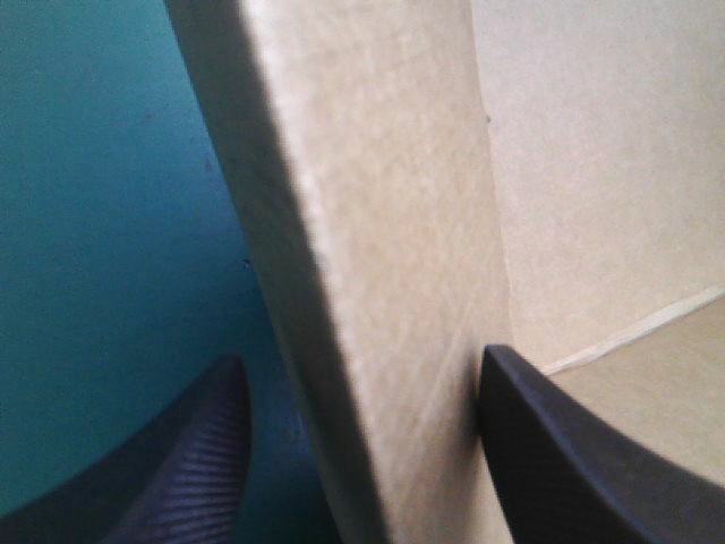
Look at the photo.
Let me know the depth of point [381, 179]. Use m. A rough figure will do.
0.09 m.

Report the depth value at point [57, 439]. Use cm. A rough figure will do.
25 cm.

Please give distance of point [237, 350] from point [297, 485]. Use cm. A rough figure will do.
7 cm.

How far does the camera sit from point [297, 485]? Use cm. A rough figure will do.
26 cm.

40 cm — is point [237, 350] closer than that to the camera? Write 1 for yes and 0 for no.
1

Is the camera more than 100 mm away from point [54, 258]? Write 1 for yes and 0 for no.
1

